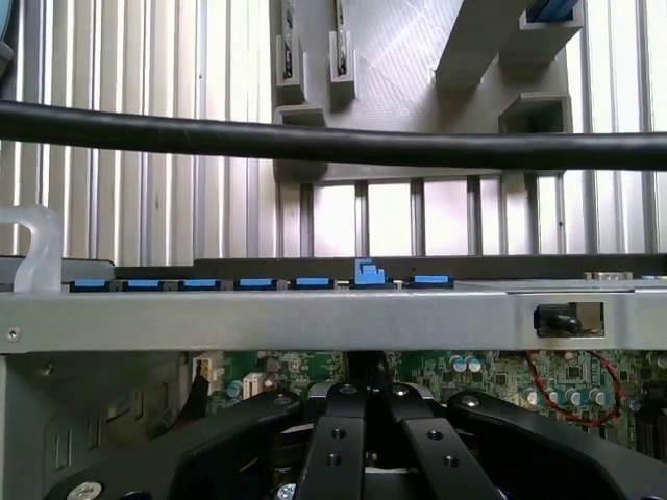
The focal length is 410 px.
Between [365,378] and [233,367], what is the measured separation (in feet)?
0.550

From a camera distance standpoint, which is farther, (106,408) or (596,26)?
(596,26)

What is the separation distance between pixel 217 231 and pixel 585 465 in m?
0.258

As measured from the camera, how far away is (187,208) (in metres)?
0.295

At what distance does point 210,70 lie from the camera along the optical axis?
300 mm

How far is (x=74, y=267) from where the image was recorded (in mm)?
243

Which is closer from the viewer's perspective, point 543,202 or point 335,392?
point 335,392

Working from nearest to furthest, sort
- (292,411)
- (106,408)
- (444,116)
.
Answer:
(292,411) < (106,408) < (444,116)

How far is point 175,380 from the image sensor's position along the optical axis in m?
0.250

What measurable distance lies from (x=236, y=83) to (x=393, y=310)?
0.808 ft

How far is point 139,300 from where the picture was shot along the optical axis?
12.1 centimetres

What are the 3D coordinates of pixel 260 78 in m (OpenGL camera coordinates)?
(-0.053, 0.129, -0.298)

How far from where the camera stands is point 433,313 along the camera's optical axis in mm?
117

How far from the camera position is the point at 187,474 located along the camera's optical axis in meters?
0.081

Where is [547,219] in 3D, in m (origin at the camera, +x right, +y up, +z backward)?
(0.150, 0.025, -0.285)

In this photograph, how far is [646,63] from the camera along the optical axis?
0.287 metres

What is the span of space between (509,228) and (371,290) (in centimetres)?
19.8

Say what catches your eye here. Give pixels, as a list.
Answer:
- black cable (334, 146)
